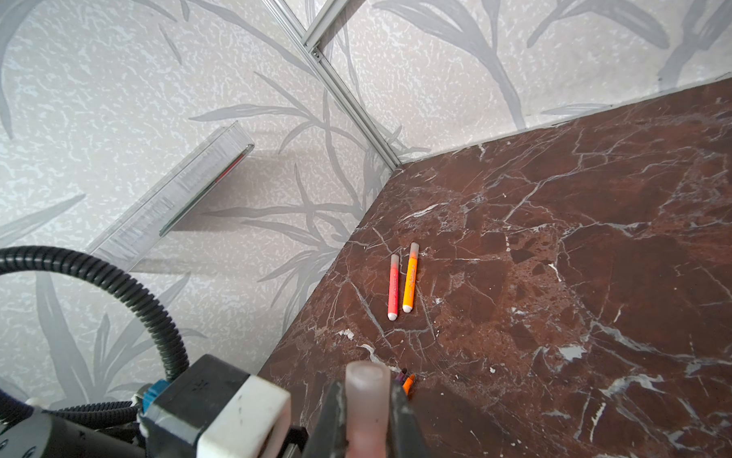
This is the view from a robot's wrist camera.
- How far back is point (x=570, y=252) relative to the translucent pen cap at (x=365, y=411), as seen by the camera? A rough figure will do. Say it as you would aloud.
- twenty-five centimetres
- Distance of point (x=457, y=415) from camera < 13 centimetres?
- nope
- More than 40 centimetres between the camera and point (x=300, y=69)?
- yep
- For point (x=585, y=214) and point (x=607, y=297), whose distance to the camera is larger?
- point (x=585, y=214)
